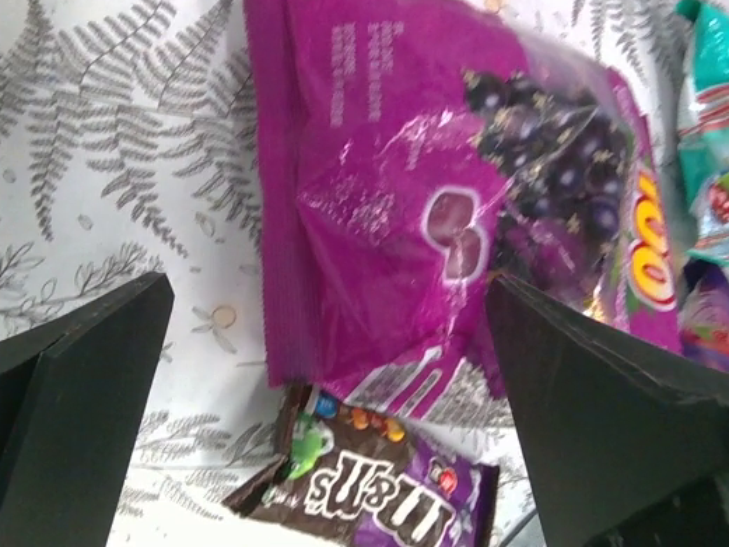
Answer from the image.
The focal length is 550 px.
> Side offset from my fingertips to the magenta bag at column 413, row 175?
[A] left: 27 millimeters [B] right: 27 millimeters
B
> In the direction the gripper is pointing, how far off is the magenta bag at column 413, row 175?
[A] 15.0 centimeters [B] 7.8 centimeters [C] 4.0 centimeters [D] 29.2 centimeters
C
